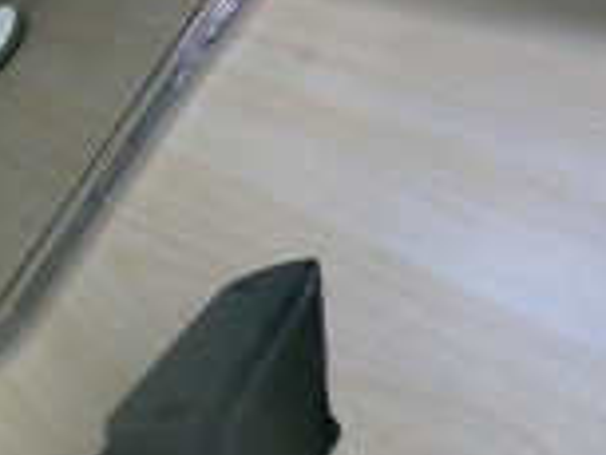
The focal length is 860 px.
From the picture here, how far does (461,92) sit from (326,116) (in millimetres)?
44

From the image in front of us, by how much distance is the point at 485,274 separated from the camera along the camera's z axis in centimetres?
18.1

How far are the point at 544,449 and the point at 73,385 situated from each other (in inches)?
5.95

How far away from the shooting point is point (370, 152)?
224 mm

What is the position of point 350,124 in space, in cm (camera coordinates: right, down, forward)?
(1.4, -2.7, 23.4)

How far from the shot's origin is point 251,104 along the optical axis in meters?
0.27

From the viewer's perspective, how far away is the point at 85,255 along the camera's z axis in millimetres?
288

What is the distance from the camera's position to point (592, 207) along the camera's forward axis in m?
0.17

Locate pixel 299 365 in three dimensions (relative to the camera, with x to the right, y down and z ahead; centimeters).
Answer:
(0.0, 1.5, 9.5)

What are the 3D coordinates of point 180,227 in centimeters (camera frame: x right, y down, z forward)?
(-3.3, 0.0, 26.3)

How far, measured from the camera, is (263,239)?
23.6 cm

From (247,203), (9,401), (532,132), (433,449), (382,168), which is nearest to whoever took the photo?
(433,449)

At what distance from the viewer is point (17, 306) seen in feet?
0.95

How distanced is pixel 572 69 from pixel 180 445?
149 mm

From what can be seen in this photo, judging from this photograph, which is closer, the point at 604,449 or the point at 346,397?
the point at 604,449

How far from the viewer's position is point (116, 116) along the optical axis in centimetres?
31.5

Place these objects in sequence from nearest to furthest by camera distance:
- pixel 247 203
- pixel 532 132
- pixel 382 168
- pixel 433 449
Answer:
pixel 433 449 → pixel 532 132 → pixel 382 168 → pixel 247 203

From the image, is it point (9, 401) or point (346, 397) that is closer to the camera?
point (346, 397)

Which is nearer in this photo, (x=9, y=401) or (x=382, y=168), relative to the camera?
(x=382, y=168)

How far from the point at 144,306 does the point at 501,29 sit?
4.91 inches

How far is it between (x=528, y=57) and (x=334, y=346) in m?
0.08

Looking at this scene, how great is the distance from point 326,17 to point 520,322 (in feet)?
0.43

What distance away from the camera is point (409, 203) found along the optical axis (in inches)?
8.09
